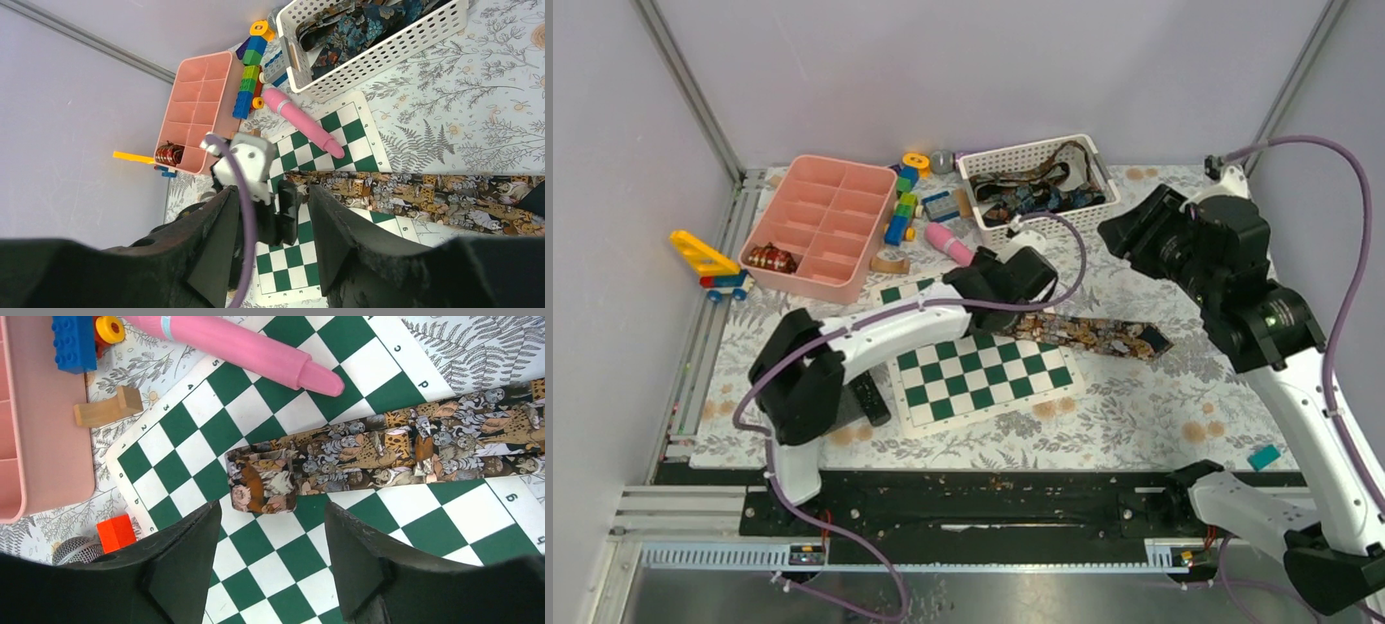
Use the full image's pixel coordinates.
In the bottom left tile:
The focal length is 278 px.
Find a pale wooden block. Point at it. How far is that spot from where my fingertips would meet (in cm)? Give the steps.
Where the fingertips would meet: at (269, 508), depth ≈ 14.9 cm
Pale wooden block: at (106, 408), depth ≈ 31.3 cm
Forward = object depth − fingertip depth = 31.3 − 14.9 = 16.4 cm
Right of the fingertips ≈ -18.9 cm
Down from the fingertips ≈ -9.3 cm
Straight-line distance = √(forward² + right² + down²) = √(16.4² + (-18.9)² + (-9.3)²) = 26.7 cm
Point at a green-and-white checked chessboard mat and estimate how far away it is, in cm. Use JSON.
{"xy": [186, 425], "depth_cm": 29.4}
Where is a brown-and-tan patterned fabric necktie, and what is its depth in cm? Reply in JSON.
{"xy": [399, 448], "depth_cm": 21.8}
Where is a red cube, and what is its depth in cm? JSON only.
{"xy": [115, 532], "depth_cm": 30.7}
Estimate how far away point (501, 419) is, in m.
0.20
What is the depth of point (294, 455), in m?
0.25
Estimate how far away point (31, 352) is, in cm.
26.9
